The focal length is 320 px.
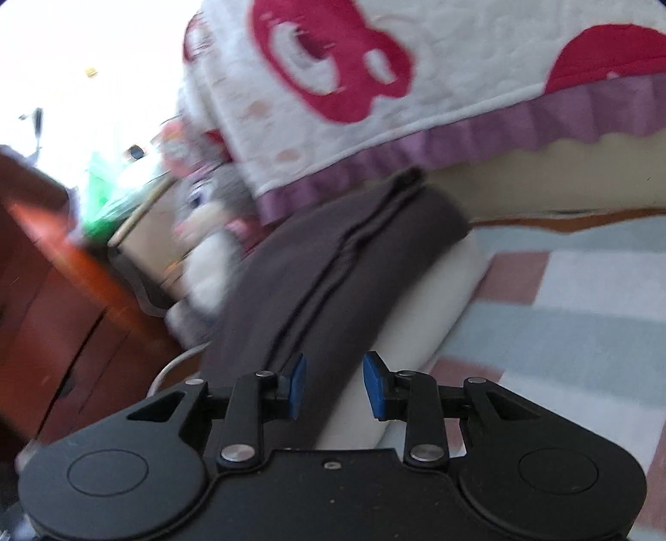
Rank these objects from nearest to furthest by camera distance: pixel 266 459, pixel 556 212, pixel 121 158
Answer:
pixel 266 459, pixel 556 212, pixel 121 158

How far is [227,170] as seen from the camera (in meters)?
0.576

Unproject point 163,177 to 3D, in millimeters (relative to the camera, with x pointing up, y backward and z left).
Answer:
(220, -649, 393)

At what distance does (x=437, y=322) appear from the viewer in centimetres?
24.8

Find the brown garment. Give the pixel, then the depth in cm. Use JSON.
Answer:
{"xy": [320, 265], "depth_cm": 22.5}

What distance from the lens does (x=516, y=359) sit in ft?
0.671

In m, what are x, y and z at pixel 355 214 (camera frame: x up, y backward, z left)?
(0.043, -0.247, -0.017)

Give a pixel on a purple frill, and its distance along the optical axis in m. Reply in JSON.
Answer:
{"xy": [438, 145], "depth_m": 0.296}

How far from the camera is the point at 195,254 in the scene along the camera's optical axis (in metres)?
0.449

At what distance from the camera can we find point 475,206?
342mm

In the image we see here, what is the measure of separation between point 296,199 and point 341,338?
306 millimetres

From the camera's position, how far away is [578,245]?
222 millimetres

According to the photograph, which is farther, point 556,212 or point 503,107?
point 556,212

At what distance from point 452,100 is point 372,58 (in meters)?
0.090

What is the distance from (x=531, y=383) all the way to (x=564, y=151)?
195 mm

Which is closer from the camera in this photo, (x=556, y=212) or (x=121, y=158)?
(x=556, y=212)

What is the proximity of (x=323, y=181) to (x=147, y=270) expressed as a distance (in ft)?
1.546

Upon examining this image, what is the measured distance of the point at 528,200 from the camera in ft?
0.923

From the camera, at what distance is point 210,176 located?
570 mm
